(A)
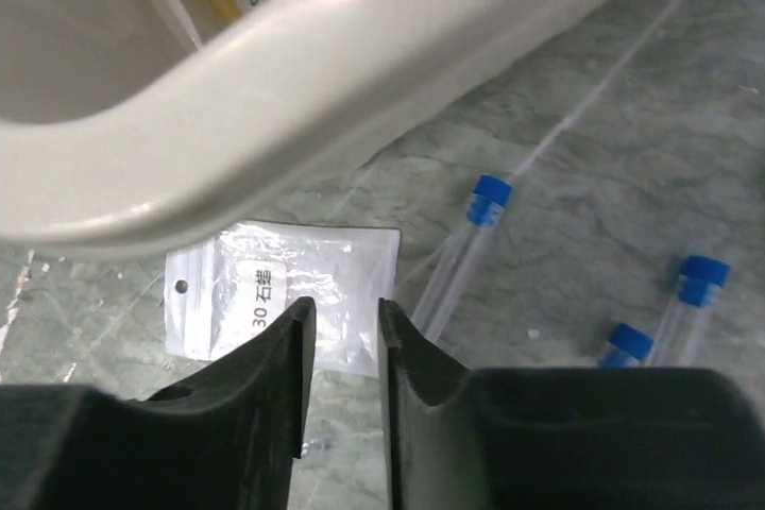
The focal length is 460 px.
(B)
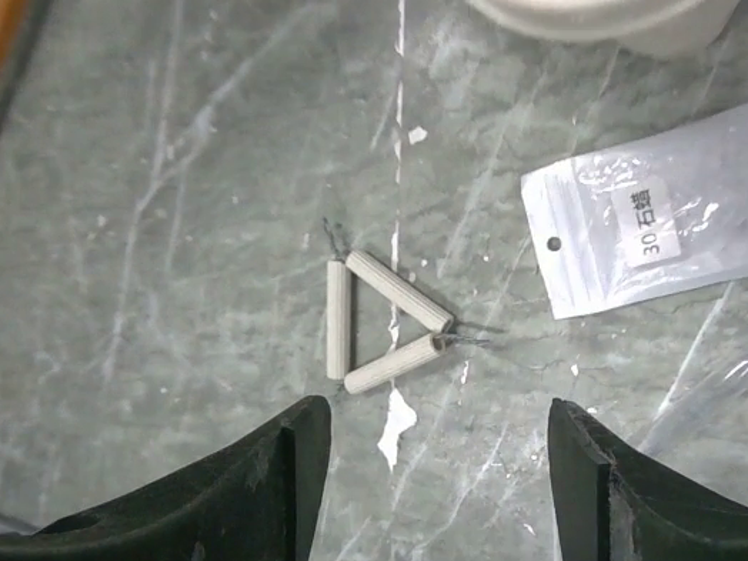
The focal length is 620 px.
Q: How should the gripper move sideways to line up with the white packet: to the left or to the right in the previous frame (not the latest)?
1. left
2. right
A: 1. left
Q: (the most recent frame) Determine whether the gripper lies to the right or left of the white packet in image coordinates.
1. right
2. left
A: 2. left
